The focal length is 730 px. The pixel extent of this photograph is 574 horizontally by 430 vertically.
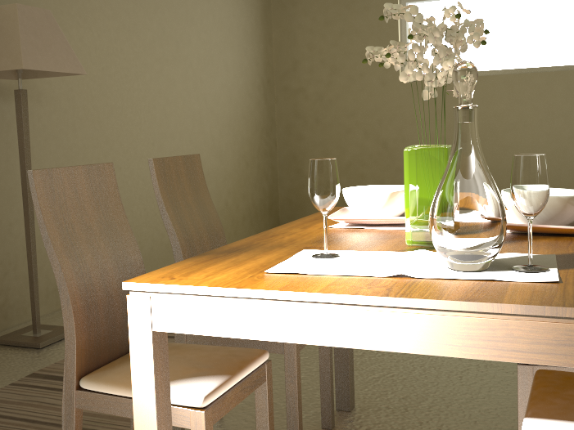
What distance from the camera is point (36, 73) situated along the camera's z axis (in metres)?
4.06

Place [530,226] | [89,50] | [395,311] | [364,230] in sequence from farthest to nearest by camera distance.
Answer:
[89,50] → [364,230] → [530,226] → [395,311]

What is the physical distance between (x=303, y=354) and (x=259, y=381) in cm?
156

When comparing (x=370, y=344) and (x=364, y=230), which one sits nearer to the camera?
(x=370, y=344)

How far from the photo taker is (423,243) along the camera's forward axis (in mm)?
1823

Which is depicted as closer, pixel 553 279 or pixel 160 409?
pixel 553 279

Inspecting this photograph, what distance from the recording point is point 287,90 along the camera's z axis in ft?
25.4

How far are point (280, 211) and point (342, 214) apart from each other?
5643mm

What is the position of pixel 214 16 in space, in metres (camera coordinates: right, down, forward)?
(-0.66, -1.80, 6.50)

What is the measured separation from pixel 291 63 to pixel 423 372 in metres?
5.05

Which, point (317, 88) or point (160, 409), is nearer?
point (160, 409)

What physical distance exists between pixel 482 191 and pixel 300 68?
641 cm

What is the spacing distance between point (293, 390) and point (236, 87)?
16.4 feet

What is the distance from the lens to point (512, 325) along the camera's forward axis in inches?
48.9

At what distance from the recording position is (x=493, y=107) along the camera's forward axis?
7.00m

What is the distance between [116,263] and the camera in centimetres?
207

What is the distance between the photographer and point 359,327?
4.42ft

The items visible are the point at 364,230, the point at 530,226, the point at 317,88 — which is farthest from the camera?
the point at 317,88

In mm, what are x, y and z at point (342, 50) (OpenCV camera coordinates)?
(576, -1708, 7477)

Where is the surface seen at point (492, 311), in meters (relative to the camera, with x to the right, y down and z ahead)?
(0.35, 0.16, 1.25)

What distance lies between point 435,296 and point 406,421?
5.12ft

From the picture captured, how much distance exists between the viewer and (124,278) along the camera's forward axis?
6.84 ft

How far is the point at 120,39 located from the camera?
5179 millimetres
